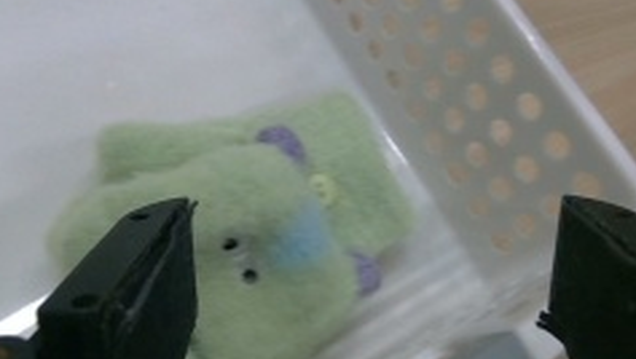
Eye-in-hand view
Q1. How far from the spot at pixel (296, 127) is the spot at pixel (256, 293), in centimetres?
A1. 5.9 cm.

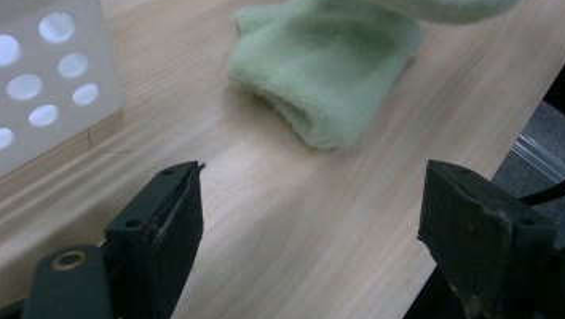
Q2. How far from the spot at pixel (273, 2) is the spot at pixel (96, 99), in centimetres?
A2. 12.0 cm.

